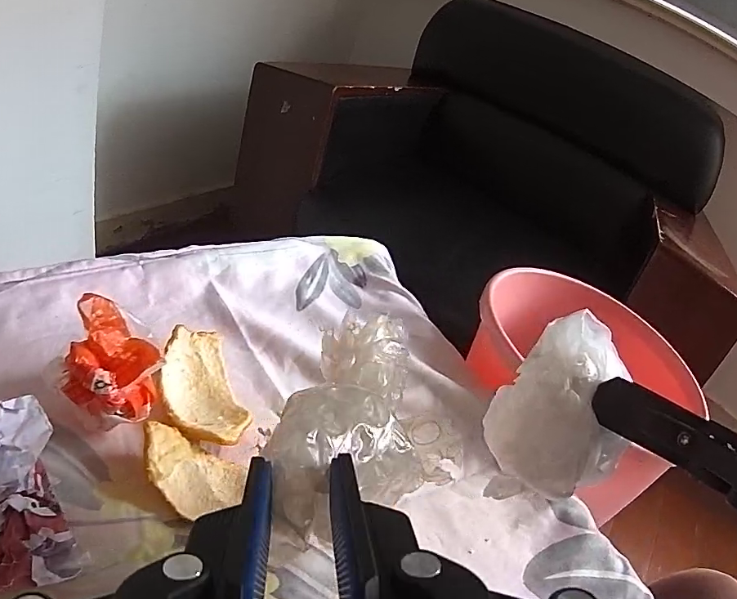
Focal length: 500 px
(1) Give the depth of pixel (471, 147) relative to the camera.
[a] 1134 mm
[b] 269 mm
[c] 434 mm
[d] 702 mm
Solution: a
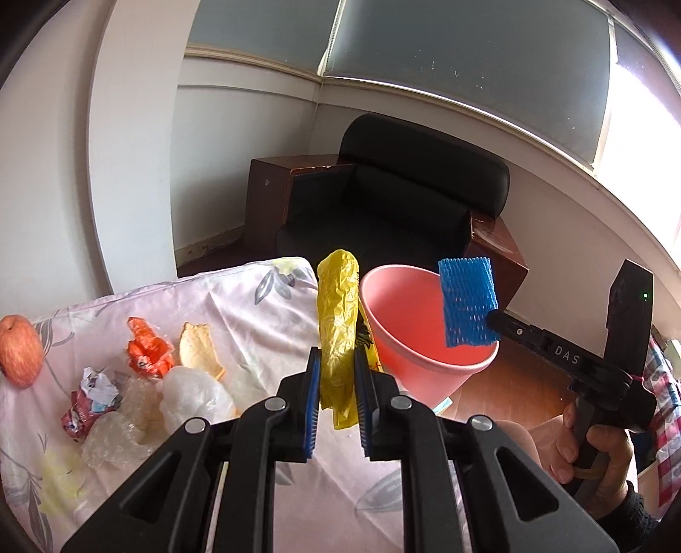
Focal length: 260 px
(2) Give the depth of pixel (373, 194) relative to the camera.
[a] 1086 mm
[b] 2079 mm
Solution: a
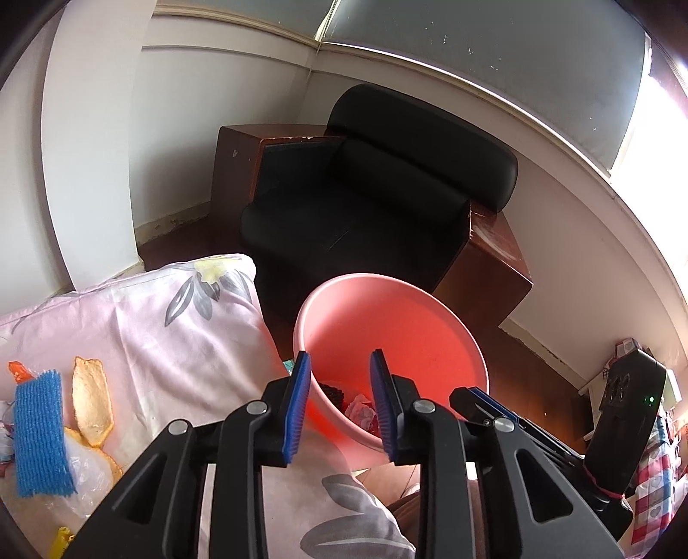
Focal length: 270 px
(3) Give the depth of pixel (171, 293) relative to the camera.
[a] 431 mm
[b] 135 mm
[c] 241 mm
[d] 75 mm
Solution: c
